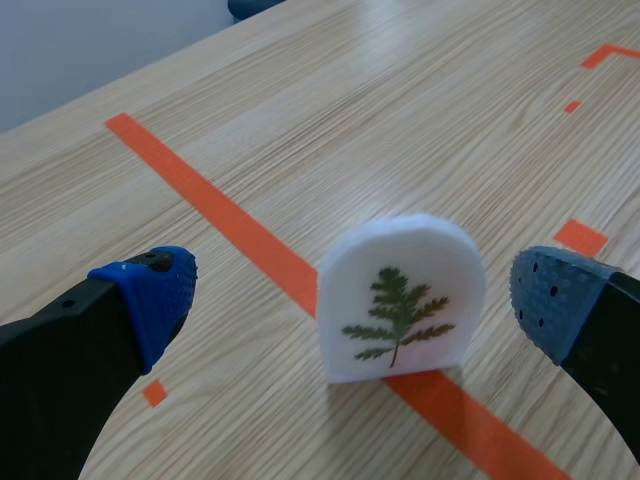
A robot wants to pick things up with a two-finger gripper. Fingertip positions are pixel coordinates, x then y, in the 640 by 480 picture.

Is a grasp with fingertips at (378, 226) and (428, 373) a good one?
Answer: Yes

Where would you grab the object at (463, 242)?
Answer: [[316, 350], [466, 229]]

